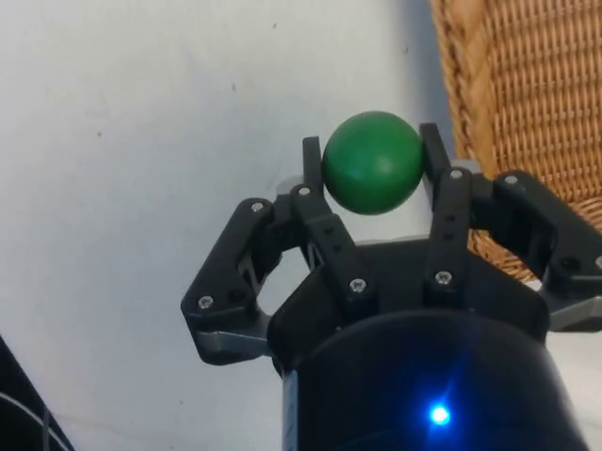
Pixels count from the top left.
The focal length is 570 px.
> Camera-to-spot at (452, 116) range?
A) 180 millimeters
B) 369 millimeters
B) 369 millimeters
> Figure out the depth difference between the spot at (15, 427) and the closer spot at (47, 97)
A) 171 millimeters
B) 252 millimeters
B) 252 millimeters
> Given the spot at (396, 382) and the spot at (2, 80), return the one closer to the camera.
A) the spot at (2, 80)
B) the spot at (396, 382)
B) the spot at (396, 382)
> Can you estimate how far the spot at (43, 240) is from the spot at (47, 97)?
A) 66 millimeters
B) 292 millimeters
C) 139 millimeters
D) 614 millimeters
C) 139 millimeters
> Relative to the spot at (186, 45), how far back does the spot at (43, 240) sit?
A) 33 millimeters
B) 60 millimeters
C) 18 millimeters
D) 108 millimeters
D) 108 millimeters
